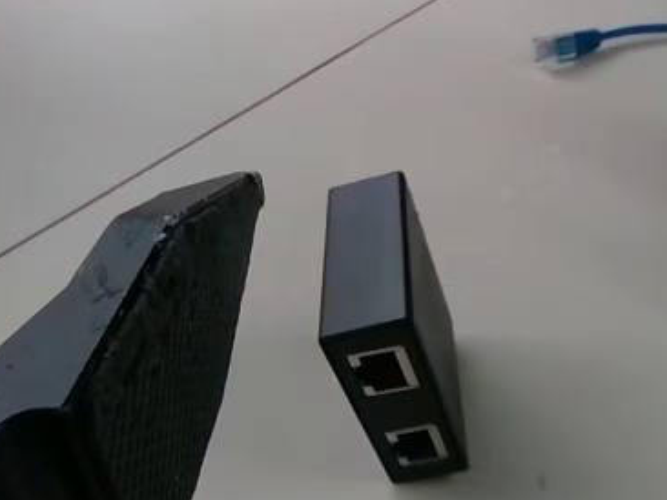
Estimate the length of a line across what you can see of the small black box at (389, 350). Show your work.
Physical span ≈ 7.2 cm
Endpoints: (348, 183), (422, 478)
Span in pixels = √((422 − 348)² + (478 − 183)²) = 304 px
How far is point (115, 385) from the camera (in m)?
0.06
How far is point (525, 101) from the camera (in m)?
0.32
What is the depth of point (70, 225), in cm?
23.7
